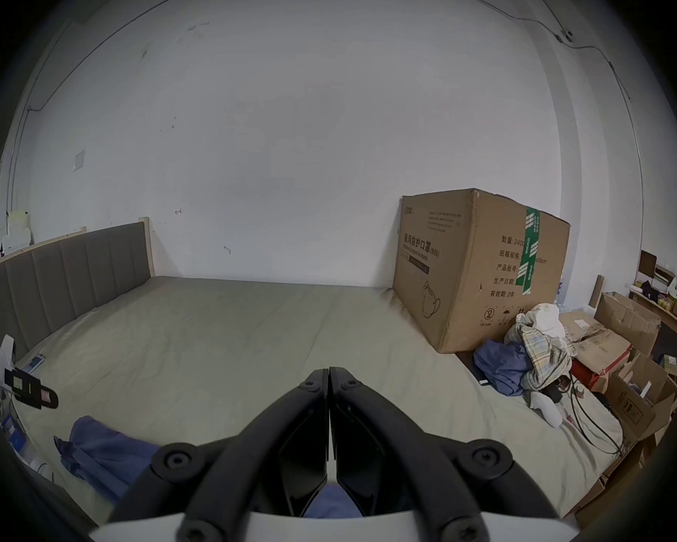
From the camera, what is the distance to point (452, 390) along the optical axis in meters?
0.45

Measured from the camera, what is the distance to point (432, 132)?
96.4cm

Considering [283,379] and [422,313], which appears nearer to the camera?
[283,379]

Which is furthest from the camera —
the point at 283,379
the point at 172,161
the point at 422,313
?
the point at 172,161

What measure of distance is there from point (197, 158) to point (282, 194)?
561mm

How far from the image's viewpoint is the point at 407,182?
3.435 ft

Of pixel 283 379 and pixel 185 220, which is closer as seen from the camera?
pixel 283 379

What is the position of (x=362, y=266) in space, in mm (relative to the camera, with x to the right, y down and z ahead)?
(127, -22, 1165)

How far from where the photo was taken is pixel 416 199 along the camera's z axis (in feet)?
2.90

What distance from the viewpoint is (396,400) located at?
16.68 inches

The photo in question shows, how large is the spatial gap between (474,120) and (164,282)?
2045 mm

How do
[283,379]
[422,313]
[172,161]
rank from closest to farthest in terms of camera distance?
[283,379] < [422,313] < [172,161]

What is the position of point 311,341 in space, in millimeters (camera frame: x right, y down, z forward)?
(-81, 215, 640)

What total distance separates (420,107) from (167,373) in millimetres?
1542

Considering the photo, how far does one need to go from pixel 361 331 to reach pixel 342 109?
105.5cm

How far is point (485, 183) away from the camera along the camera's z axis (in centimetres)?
104.8

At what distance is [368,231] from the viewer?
1.11m

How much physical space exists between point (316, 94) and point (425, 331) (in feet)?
4.01

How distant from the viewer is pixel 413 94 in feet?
2.94

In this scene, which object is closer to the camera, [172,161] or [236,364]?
[236,364]

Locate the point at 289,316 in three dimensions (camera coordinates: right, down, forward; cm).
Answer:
(-18.1, 16.8, 77.5)

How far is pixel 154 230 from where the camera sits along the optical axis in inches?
40.42

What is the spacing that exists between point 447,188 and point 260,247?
3.507ft
